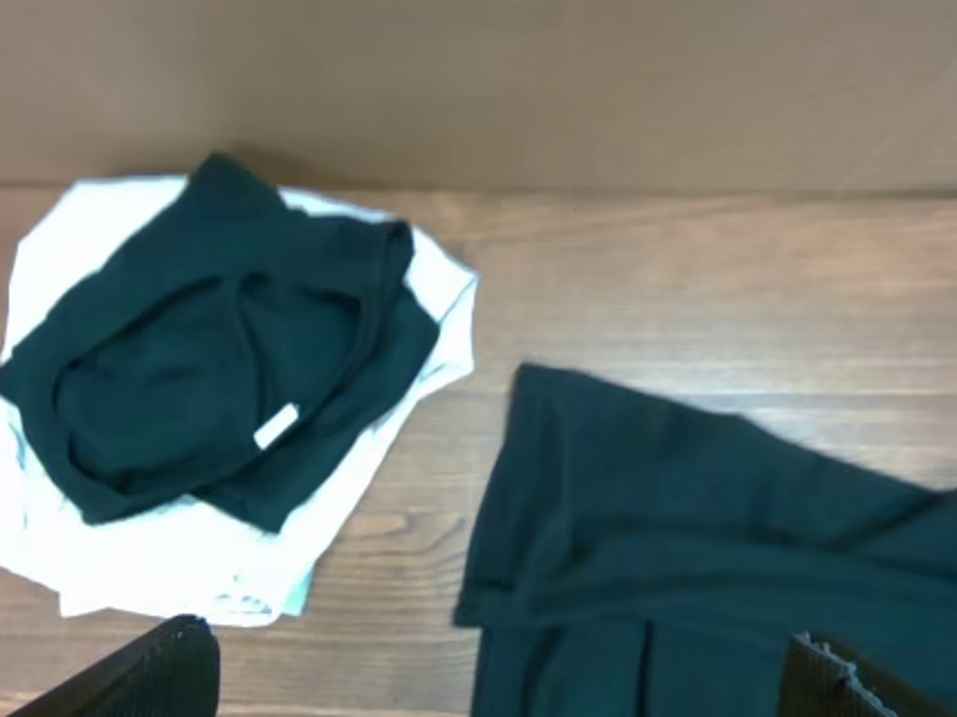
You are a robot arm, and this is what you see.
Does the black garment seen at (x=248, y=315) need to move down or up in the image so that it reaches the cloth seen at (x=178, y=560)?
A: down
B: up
A: down
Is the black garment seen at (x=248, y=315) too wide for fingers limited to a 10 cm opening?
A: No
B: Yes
B: Yes
